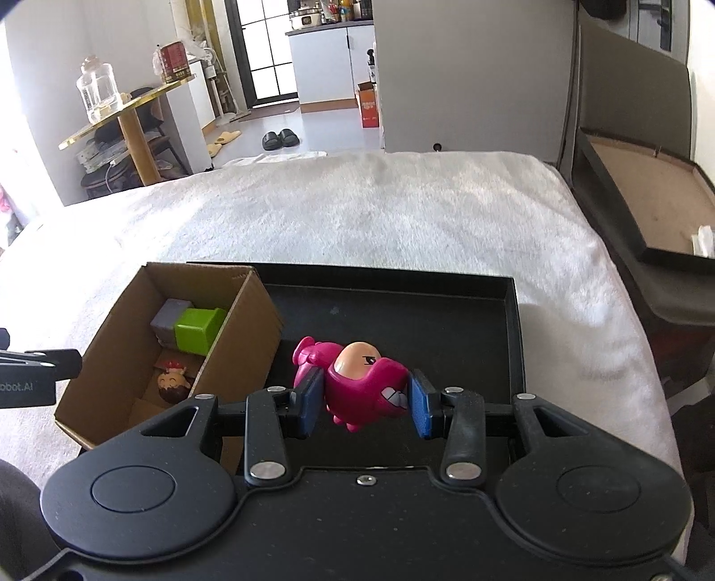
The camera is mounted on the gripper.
**From where this photo was taken, how far away is the black tray at (514, 340) (metres)? Answer in a sentence.**
It's roughly 0.285 m from the lens.

**In this picture, how far from the camera is the spot at pixel (279, 45) (metres)? Answer in a sentence.**
That's 2.348 m.

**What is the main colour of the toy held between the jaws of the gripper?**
Bright pink

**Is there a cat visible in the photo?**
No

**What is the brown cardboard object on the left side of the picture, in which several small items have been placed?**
Box

**Measure how far the spot at pixel (521, 258) and the black tray at (514, 340) are from each other. Answer in metres. Tell me briefly.**
Straight line: 0.149 m.

